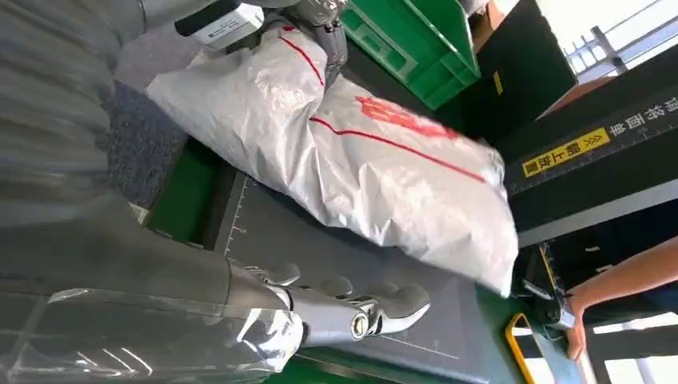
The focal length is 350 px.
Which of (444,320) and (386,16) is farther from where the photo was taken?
(386,16)

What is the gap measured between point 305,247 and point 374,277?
0.09 m

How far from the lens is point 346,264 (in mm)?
335

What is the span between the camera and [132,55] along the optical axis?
1.15 meters

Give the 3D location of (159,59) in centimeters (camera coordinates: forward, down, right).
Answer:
(122.0, -47.9, -64.0)

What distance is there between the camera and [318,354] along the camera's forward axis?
0.30 meters

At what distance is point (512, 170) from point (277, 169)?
0.34 metres

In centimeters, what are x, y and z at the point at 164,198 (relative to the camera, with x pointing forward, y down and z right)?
(28.4, 0.3, -14.4)

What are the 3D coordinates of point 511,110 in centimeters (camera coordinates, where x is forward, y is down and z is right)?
(69.9, -17.2, 34.9)

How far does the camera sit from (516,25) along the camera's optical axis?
754 mm

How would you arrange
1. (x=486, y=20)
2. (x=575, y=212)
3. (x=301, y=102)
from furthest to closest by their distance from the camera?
(x=486, y=20)
(x=575, y=212)
(x=301, y=102)

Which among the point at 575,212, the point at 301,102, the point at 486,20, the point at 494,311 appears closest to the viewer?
the point at 301,102

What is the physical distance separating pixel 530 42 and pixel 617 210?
47.4 cm

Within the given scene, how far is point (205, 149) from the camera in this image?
32.4 cm

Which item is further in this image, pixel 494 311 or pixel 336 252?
pixel 494 311

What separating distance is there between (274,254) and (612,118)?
0.39 m

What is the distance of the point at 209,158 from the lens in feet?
1.06

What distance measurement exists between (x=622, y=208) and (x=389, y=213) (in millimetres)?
261

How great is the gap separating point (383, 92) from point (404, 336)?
0.38 metres

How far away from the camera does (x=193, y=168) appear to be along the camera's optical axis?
0.31m

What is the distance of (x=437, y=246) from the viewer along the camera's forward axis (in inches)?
12.09

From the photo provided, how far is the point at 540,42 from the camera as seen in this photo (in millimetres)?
663

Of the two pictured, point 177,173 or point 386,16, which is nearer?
point 177,173
